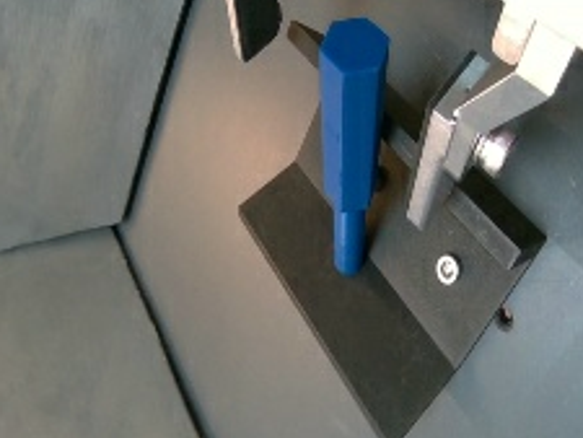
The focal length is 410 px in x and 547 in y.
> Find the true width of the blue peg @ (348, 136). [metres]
0.020m wide.
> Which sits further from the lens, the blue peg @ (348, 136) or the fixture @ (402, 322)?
Probably the fixture.
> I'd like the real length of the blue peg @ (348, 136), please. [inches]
Looks like 3.9in.
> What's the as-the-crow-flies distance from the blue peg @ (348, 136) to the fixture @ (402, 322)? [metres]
They're about 0.086m apart.
